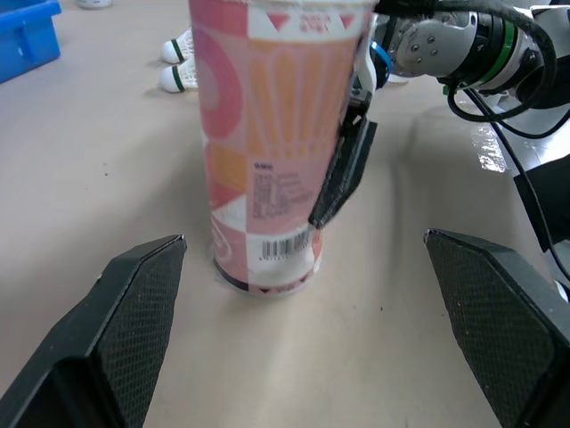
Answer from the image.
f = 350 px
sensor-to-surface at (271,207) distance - 0.15 m
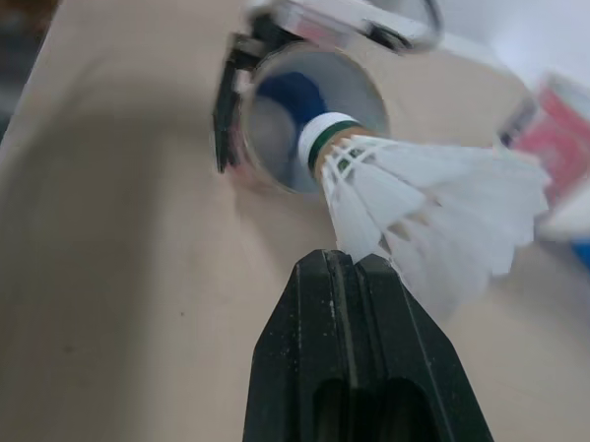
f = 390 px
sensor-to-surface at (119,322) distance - 0.19 m
